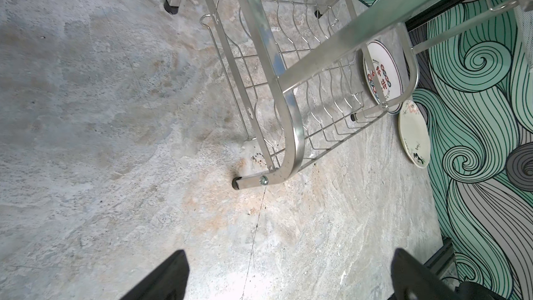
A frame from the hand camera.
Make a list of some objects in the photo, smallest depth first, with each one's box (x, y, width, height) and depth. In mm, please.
- white floral plate: [363, 40, 40, 74]; 623 mm
- white floral plate: [399, 100, 32, 68]; 664 mm

